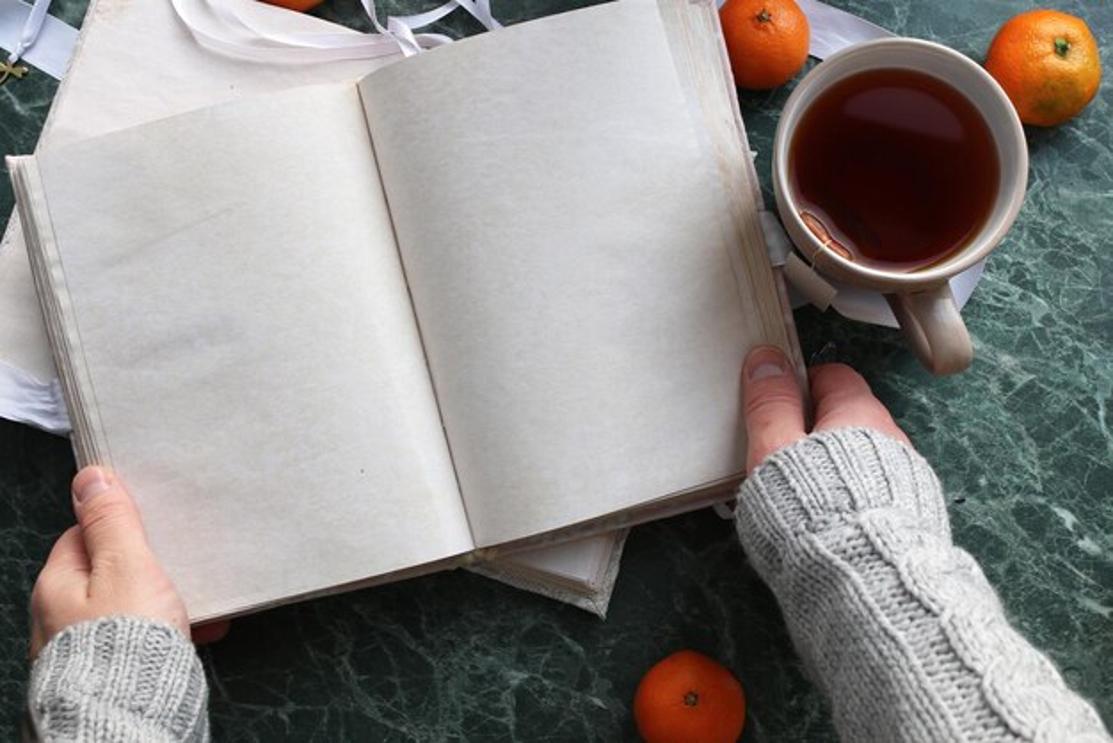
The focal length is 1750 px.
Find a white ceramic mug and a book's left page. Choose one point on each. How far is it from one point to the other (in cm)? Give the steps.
White ceramic mug: at (930, 281), depth ~ 67.6 cm
Book's left page: at (244, 345), depth ~ 73.1 cm
Gap across the image ~ 27.5 cm
Depth gap = 73.1 - 67.6 = 5.5 cm
Distance = sqrt(gap across the image**2 + depth gap**2) = sqrt(27.5**2 + 5.5**2) = 28.0 cm
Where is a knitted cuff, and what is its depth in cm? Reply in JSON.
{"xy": [832, 493], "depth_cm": 70.1}
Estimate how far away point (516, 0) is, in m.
0.796
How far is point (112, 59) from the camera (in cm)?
77.2
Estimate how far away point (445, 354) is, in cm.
73.5
